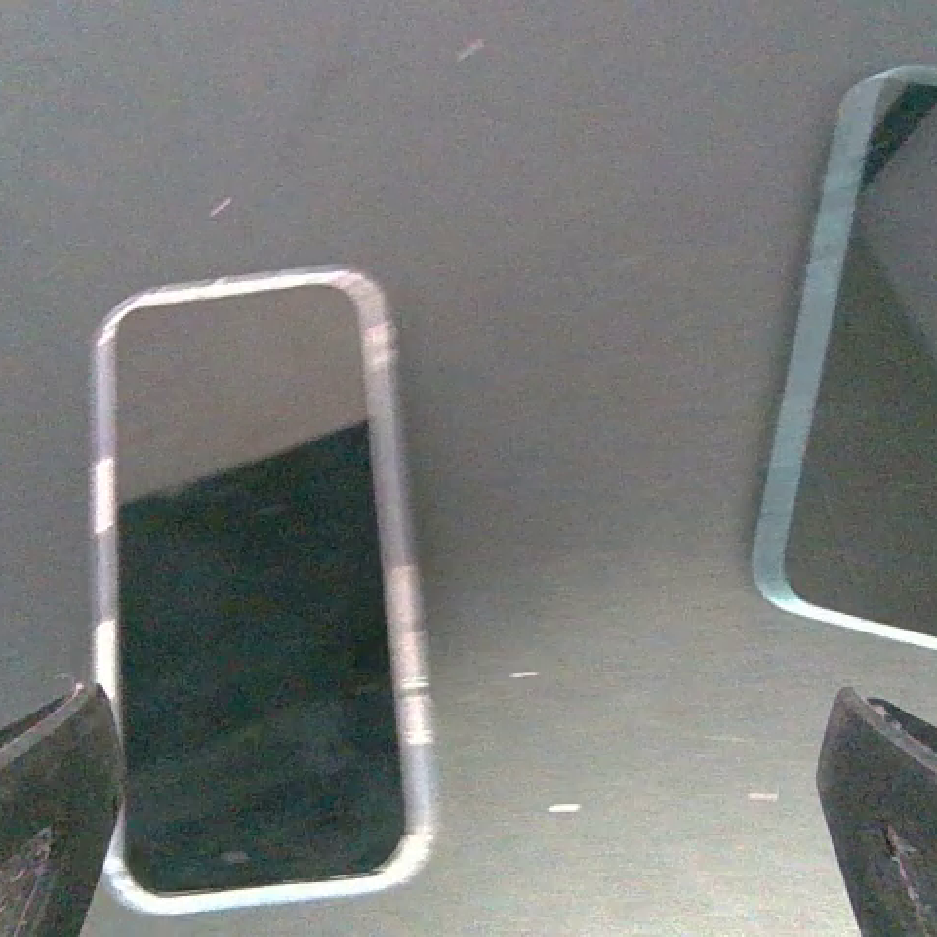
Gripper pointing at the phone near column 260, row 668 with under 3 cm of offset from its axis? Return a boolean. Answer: False
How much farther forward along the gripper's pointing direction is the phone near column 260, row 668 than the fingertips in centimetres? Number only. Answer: 7.6
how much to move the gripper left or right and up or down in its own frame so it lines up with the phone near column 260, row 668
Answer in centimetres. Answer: 5.2 left and 5.3 down
